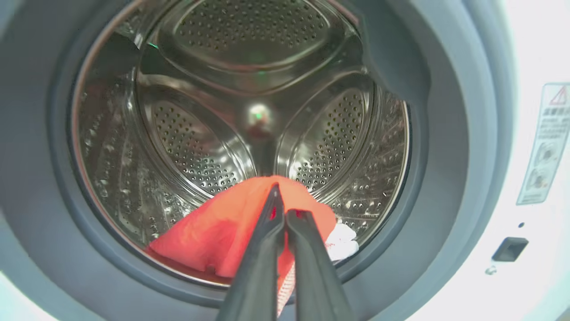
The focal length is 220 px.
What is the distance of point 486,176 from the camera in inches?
5.28

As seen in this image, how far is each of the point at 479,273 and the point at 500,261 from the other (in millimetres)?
18

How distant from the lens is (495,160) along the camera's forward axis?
5.11 inches

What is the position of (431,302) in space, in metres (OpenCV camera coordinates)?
(0.126, 0.115, 0.178)

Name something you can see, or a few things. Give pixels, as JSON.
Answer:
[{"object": "soft red fabric garment", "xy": [218, 236]}, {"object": "drum", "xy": [250, 88]}, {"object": "grey gasket", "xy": [445, 187]}]

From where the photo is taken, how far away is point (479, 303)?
0.571 feet

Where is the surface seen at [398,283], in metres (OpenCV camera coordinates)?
(0.105, 0.106, 0.196)

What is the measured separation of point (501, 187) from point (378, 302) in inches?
5.73

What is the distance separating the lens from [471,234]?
0.15 meters

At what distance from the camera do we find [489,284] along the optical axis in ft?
0.54

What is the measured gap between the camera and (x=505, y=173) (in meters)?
0.13

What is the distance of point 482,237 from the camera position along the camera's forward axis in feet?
0.48

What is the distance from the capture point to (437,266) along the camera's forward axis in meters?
0.17
